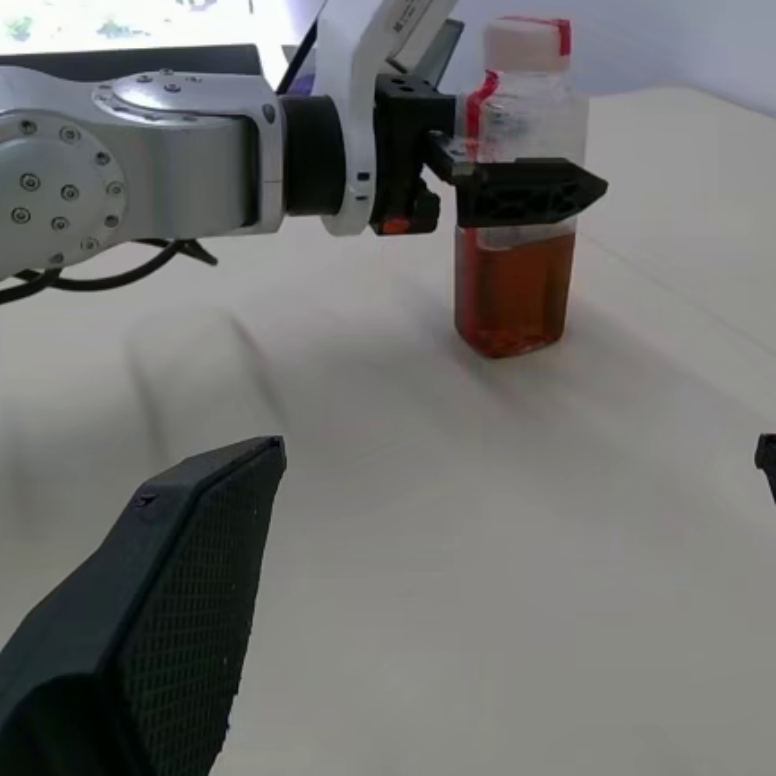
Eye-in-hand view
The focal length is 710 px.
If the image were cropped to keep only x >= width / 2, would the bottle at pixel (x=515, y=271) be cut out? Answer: no
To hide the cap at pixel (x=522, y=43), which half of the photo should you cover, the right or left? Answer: right
